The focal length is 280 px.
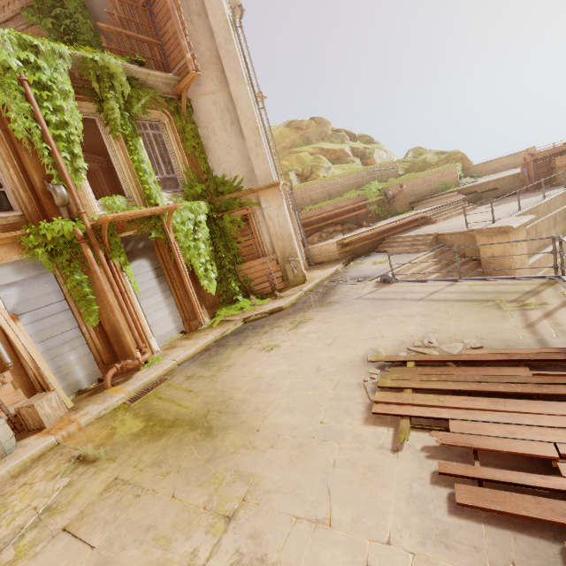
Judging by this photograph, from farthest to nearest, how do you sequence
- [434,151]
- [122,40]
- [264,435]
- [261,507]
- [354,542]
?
[434,151], [122,40], [264,435], [261,507], [354,542]

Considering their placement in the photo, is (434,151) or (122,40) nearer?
(122,40)

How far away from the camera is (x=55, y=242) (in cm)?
742

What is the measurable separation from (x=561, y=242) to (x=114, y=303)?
445 inches

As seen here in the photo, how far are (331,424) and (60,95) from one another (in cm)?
1046

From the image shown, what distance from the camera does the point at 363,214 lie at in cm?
1820

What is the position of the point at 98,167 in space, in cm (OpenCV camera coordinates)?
(-890, -557, 1366)

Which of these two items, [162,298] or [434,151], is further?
[434,151]

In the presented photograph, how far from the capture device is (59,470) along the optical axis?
5207 mm

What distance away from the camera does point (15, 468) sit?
5.50 metres

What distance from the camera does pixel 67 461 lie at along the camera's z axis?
17.7ft

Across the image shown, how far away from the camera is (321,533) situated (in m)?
2.94

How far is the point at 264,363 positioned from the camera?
6.86 meters

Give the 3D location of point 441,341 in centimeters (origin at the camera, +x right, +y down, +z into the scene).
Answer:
(314, 116, 560)

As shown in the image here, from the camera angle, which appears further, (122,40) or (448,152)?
(448,152)

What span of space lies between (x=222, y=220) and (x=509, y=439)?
1083cm

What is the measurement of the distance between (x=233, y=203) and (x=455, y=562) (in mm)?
11443

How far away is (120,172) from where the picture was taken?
9391 millimetres

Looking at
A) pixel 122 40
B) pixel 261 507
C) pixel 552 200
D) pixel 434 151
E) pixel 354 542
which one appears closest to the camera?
pixel 354 542

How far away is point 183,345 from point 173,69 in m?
10.2

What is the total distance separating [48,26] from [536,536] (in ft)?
53.8

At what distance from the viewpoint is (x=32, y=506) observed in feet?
14.8

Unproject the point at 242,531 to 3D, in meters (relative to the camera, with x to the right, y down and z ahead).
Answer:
(-0.45, 2.81, 3.19)
